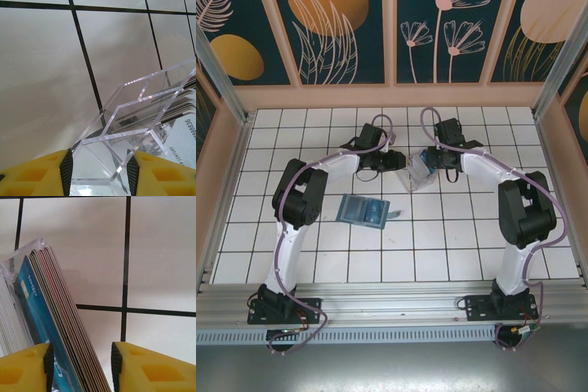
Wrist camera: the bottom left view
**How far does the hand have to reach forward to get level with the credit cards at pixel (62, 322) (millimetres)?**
10

